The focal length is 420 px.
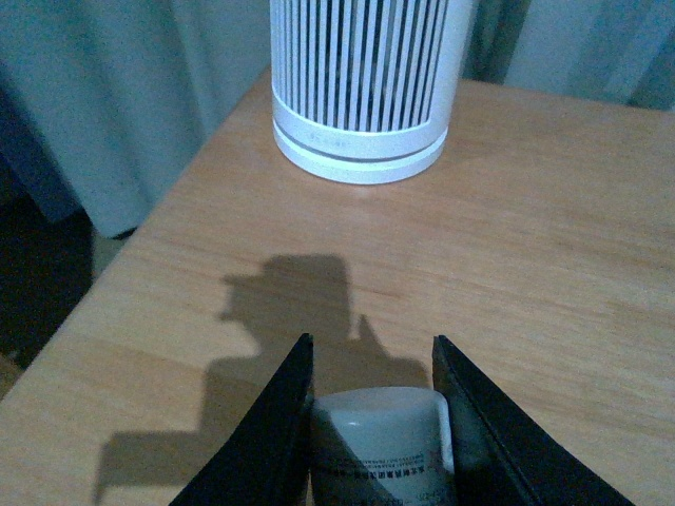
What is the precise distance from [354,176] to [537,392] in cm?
16.2

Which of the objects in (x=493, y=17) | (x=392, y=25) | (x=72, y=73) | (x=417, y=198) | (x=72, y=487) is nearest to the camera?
(x=72, y=487)

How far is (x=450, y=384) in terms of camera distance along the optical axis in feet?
0.279

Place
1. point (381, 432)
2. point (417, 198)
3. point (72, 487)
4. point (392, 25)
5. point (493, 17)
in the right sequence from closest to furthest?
point (381, 432) → point (72, 487) → point (392, 25) → point (417, 198) → point (493, 17)

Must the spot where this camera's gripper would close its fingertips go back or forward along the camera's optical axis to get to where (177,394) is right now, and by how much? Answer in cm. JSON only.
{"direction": "forward", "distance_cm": 8.4}

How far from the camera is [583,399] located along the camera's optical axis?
190mm

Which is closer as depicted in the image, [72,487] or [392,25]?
[72,487]

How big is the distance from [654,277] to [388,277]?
15.4 cm

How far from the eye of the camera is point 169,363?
0.194 metres

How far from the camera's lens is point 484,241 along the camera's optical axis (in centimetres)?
25.0

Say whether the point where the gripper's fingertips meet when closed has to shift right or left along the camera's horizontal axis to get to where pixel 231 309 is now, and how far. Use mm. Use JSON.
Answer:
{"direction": "left", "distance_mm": 62}

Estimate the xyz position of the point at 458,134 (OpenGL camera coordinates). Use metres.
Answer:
(0.092, 0.095, -0.320)

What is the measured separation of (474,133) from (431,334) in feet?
0.608

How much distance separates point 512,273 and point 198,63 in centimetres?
48.7

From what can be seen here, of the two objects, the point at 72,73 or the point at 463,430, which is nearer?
the point at 463,430

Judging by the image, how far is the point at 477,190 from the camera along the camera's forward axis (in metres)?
0.280

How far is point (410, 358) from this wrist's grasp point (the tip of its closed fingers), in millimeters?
106

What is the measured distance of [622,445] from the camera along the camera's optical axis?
178 mm

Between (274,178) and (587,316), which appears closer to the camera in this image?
(587,316)

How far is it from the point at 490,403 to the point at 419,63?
200 mm

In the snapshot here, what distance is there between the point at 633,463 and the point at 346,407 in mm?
163

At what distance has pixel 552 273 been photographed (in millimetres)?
237

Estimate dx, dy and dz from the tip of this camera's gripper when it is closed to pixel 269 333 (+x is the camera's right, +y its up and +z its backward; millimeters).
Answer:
(-41, -15, -106)

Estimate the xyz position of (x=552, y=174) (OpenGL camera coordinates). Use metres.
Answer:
(0.151, 0.059, -0.295)

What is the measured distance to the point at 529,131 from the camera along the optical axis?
1.075 ft

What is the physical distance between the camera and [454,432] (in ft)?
0.281

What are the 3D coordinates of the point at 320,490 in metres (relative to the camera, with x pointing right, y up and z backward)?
(-0.003, -0.045, -0.081)
